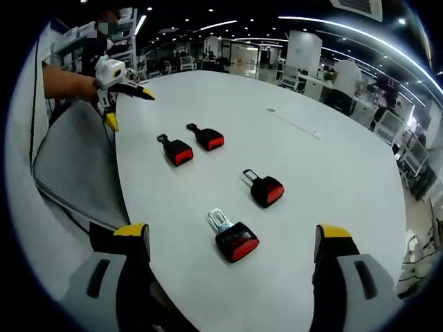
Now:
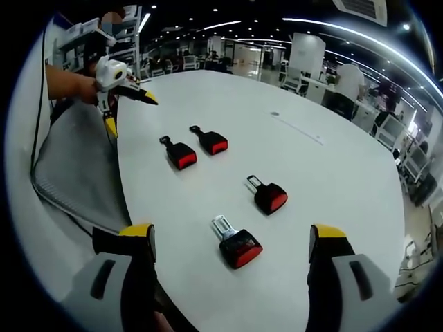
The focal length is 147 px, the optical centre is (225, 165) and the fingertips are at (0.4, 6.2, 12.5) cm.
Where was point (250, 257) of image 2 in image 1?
[247, 250]
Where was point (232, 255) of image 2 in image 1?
[228, 249]
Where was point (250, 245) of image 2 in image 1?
[246, 238]
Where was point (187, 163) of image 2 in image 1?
[184, 159]
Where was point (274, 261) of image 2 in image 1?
[272, 253]
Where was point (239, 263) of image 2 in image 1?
[235, 257]
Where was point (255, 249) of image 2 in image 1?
[252, 242]
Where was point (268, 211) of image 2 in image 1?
[264, 204]
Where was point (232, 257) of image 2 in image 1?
[228, 251]
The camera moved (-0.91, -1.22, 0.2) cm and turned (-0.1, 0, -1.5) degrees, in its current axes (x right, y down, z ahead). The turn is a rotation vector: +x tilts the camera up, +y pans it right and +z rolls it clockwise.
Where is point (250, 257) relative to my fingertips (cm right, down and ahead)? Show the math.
Match in image 1: (247, 250)
Lens distortion: too large to triangulate
Depth ≈ 18.2 cm
Right of the camera ≈ 3.7 cm
Down from the camera ≈ 13.6 cm
From the fingertips = (right, down, depth) - fingertips = (3.7, 13.6, 18.2) - (0.4, 6.2, 12.5) = (3.3, 7.4, 5.7) cm
Is that point where the fingertips would close? no
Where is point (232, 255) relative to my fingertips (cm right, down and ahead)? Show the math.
Match in image 1: (228, 249)
Lens distortion: too large to triangulate
Depth ≈ 17.4 cm
Right of the camera ≈ 0.9 cm
Down from the camera ≈ 12.4 cm
From the fingertips = (right, down, depth) - fingertips = (0.9, 12.4, 17.4) - (0.4, 6.2, 12.5) = (0.5, 6.2, 4.9) cm
Is that point where the fingertips would close? no
